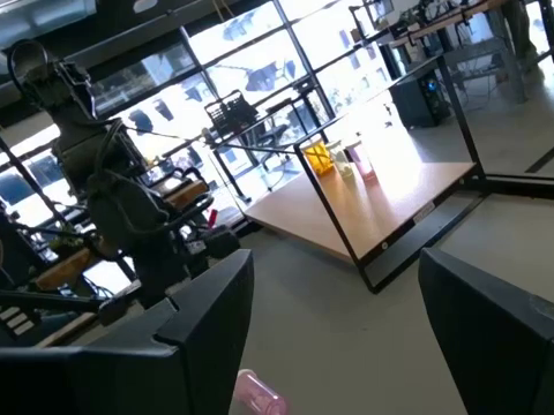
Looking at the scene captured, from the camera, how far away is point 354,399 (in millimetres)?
292

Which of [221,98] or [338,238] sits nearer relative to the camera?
[338,238]

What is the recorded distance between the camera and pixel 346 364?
0.331 metres

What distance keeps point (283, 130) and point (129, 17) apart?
59.10 inches

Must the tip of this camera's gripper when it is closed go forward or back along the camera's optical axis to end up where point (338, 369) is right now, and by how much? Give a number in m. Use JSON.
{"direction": "forward", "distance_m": 0.223}

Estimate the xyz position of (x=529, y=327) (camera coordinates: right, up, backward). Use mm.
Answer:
(43, -21, -60)

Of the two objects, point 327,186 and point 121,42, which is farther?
point 121,42

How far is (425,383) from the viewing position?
270 mm

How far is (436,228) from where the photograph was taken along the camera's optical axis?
17.11 inches

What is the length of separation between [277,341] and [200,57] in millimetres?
3225

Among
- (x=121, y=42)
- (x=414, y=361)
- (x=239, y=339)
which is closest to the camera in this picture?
(x=239, y=339)

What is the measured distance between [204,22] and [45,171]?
1.696 m

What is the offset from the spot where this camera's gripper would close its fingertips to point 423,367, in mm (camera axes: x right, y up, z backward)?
(94, -107, -176)

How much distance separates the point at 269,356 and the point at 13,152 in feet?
9.734

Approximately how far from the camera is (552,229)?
337 mm

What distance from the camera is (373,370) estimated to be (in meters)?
0.308

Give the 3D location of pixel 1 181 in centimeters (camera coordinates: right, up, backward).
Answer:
(-184.7, 17.5, -269.8)

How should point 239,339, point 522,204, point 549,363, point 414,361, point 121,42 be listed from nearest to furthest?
1. point 549,363
2. point 239,339
3. point 414,361
4. point 522,204
5. point 121,42

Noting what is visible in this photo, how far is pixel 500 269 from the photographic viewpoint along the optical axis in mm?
329

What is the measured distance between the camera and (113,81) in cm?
319.5

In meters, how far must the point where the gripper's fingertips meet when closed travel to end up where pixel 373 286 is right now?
0.316

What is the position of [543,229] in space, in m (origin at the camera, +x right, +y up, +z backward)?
(0.261, -0.022, -0.344)

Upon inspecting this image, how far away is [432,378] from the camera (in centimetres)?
27.1

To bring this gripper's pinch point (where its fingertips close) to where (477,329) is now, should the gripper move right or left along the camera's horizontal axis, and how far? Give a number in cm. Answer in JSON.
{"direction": "right", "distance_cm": 2.1}

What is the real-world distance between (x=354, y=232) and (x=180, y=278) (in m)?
0.209

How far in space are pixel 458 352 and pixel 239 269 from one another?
5.4 centimetres

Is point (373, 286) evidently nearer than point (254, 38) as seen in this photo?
Yes
